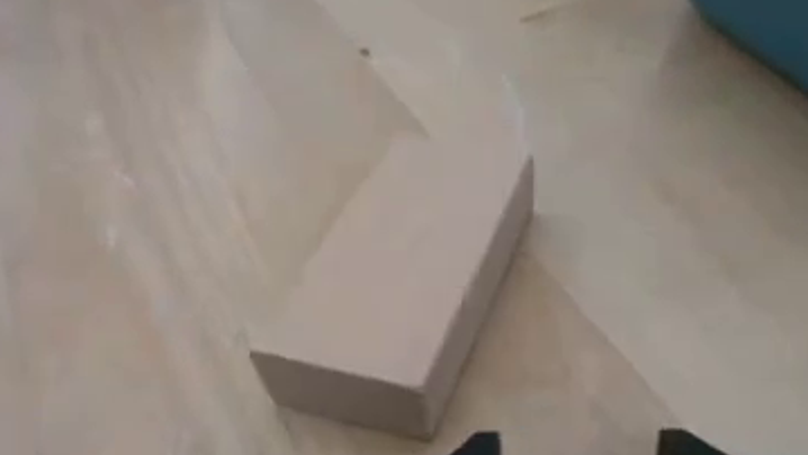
Prompt: 5.8 centimetres wide hole, the tan block at column 358, row 357 pass or not
Response: yes

Prompt: What is the distance between the camera and the tan block at column 358, row 357? Reply in plain English.
Response: The depth at the tan block at column 358, row 357 is 11 centimetres.

